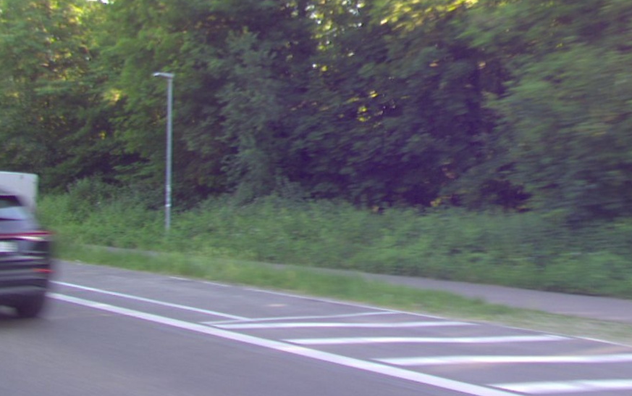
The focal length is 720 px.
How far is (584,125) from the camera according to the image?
12.4 metres

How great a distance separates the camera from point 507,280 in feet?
43.2

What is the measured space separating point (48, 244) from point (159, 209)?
22.4 metres

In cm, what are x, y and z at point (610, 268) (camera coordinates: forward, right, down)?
(1203, 513, 122)

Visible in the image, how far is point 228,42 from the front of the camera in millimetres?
29257

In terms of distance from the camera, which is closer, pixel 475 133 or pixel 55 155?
pixel 475 133

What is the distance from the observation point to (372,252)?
16364 mm

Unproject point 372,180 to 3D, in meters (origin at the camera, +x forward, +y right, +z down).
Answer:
(24.36, 1.93, -0.57)

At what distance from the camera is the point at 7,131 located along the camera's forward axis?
1474 inches

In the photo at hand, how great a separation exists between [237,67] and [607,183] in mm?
16306

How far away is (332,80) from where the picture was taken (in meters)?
28.3

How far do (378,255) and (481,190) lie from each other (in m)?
7.73

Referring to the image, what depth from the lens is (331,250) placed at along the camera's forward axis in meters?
17.2

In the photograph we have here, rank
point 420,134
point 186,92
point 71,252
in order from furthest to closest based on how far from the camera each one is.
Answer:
point 186,92, point 420,134, point 71,252

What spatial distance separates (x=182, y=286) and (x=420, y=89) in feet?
34.2

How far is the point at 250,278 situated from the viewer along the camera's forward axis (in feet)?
43.8

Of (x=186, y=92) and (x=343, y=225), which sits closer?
(x=343, y=225)

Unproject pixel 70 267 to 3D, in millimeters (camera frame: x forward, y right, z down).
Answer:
(7171, -2236, 616)

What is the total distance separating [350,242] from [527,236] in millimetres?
5103

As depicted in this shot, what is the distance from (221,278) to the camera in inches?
550

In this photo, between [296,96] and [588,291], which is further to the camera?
[296,96]

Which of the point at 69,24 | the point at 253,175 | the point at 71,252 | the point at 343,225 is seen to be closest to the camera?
the point at 71,252

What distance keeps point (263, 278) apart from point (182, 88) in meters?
13.4
